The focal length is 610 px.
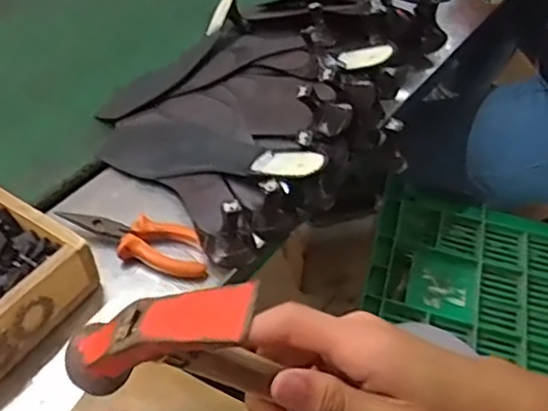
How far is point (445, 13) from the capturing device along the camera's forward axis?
2.925 feet

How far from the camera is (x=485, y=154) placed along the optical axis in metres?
0.897

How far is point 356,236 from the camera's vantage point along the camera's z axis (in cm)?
138.5

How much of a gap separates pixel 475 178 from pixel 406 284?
0.207m

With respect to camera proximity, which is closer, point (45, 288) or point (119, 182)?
point (45, 288)

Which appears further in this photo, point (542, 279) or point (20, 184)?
point (542, 279)

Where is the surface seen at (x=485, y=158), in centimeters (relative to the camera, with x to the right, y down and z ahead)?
(30.9, -6.9, 90.0)

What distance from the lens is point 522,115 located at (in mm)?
860

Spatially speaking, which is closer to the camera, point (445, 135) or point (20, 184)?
point (20, 184)

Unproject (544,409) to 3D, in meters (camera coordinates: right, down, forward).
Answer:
(0.140, 0.106, 0.320)

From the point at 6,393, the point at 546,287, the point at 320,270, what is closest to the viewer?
the point at 6,393

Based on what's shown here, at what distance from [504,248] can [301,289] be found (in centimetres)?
65.4

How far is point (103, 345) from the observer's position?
304 mm

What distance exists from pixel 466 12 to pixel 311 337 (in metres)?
0.741

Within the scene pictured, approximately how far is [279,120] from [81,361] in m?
0.405

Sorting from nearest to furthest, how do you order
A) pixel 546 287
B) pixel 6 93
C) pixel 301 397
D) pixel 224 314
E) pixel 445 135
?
pixel 224 314 < pixel 301 397 < pixel 6 93 < pixel 546 287 < pixel 445 135

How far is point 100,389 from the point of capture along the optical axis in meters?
0.315

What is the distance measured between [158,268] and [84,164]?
0.615 ft

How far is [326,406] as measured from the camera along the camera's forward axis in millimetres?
287

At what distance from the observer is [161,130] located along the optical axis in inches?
26.90

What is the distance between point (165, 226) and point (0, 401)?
0.673ft

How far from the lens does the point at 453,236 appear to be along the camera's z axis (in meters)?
0.899

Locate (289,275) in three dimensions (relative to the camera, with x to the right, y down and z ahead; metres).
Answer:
(0.035, 0.166, 1.447)
